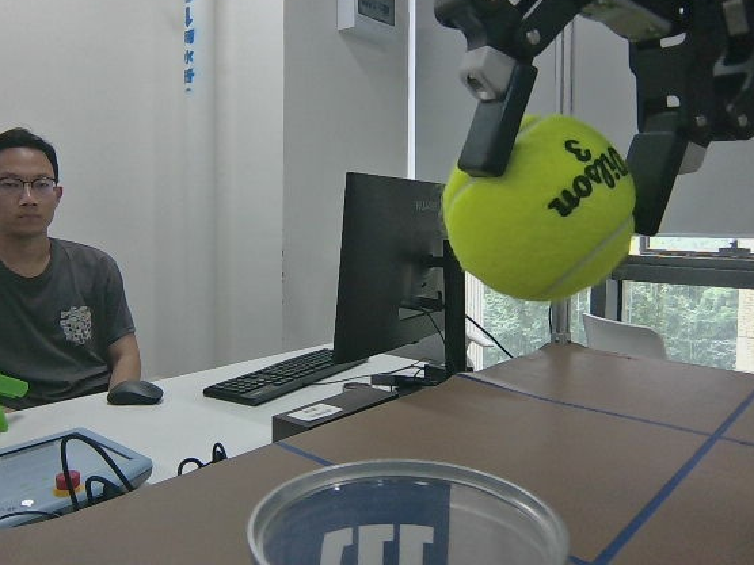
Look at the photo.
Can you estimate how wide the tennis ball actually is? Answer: roughly 6.5 centimeters
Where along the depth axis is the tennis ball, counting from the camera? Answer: roughly 20.4 centimeters
